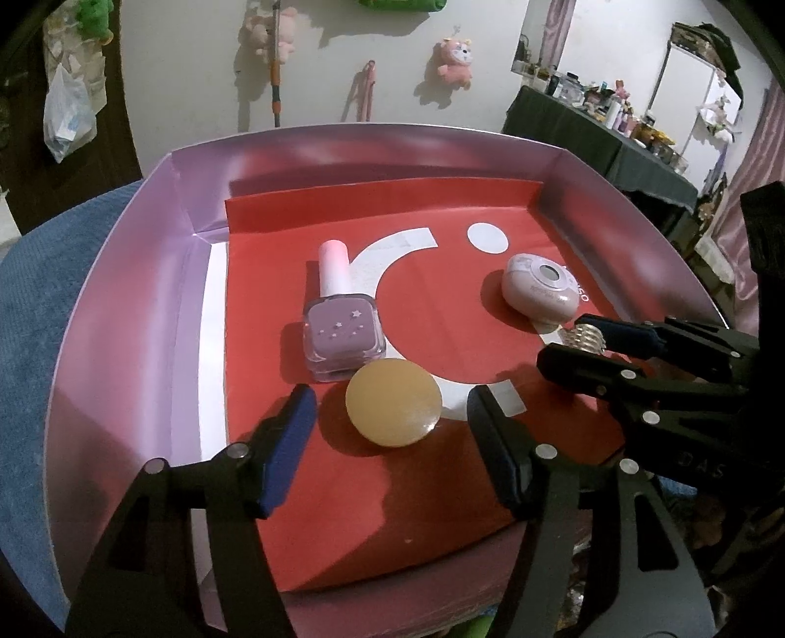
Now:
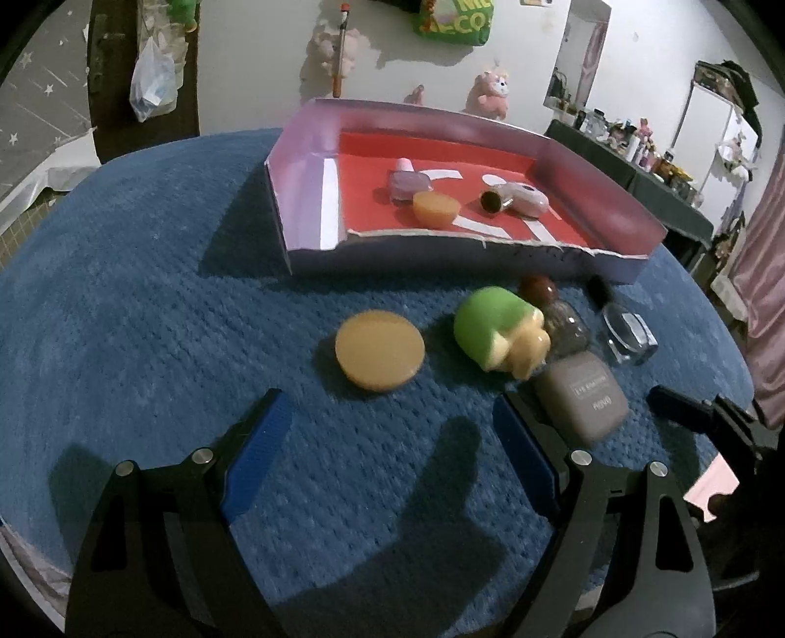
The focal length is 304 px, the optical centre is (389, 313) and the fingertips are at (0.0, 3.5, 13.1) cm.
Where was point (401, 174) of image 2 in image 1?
[319, 313]
